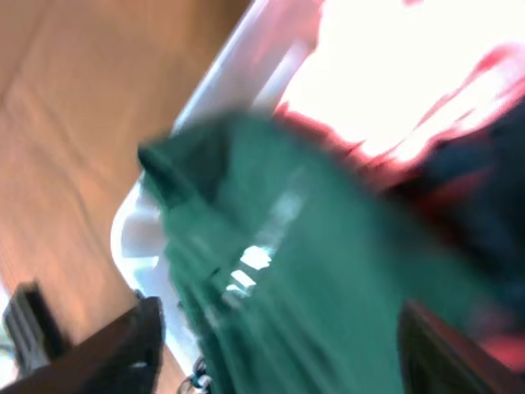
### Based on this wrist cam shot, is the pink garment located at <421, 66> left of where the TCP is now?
no

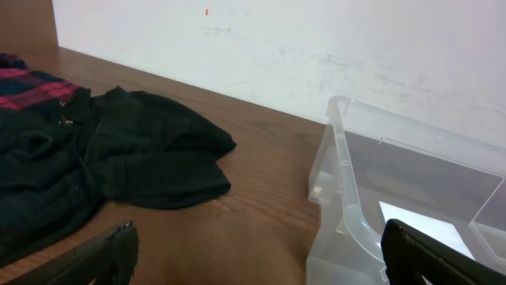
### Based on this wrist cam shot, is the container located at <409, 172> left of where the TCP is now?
no

